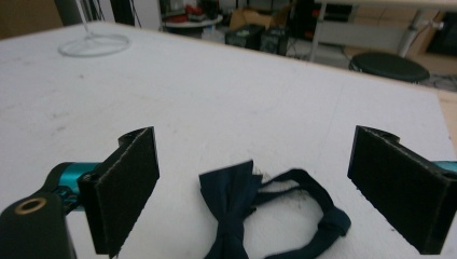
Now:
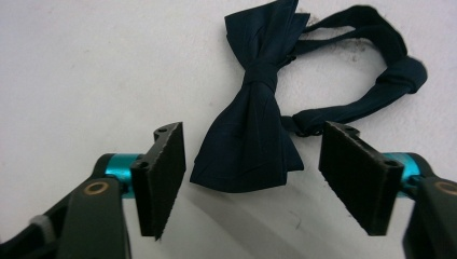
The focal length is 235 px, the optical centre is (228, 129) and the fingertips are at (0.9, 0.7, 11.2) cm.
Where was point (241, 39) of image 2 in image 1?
[213, 195]
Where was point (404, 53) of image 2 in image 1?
[332, 204]
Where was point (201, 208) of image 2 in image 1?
out of view
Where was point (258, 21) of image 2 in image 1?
[225, 180]
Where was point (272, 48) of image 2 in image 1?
[237, 203]
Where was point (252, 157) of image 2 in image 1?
out of view
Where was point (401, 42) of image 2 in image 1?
[328, 196]
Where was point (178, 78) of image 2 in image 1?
[158, 228]
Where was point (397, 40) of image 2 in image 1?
[325, 195]
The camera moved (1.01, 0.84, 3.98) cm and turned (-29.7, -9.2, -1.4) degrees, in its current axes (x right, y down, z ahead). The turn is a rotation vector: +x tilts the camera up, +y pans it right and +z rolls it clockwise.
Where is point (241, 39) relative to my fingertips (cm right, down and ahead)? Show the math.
Same point in image 1: (213, 195)
Lens distortion: small
Corrected for the turn = (213, 195) rotated by (29.7, 9.2, 1.4) degrees = (252, 70)
Parallax in y = 70 - 39 = 31 px
Pixels from centre = 70 - 129 = -59 px
Depth = (focal length * move down - pixels from centre * move ahead) / parallax = (235 * 0.84 - (-59) * 3.98) / 31 = (197.4 - (-234.82)) / 31 = 432.22 / 31 = 13.9 cm
Right of the camera = (x - centre x) * depth / focal length = (241 - 228) * 13.9 / 235 = 0.8 cm
Down from the camera = (y - centre y) * depth / focal length = (39 - 129) * 13.9 / 235 = -5.3 cm
From the fingertips = (right, down, depth) - fingertips = (0.8, -5.3, 13.9) - (0.9, 0.7, 11.2) = (-0.1, -6.0, 2.7) cm
Would the fingertips close on that exact spot? no
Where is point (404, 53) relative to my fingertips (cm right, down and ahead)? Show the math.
Same point in image 1: (332, 204)
Lens distortion: small
Corrected for the turn = (332, 204) rotated by (29.7, 9.2, 1.4) degrees = (377, 83)
Parallax in y = 83 - 53 = 30 px
Pixels from centre = 83 - 129 = -46 px
Depth = (focal length * move down - pixels from centre * move ahead) / parallax = (235 * 0.84 - (-46) * 3.98) / 30 = (197.4 - (-183.08)) / 30 = 380.48 / 30 = 12.7 cm
Right of the camera = (x - centre x) * depth / focal length = (404 - 228) * 12.7 / 235 = 9.5 cm
Down from the camera = (y - centre y) * depth / focal length = (53 - 129) * 12.7 / 235 = -4.1 cm
From the fingertips = (right, down, depth) - fingertips = (9.5, -4.1, 12.7) - (0.9, 0.7, 11.2) = (8.6, -4.8, 1.5) cm
Would the fingertips close on that exact spot? no
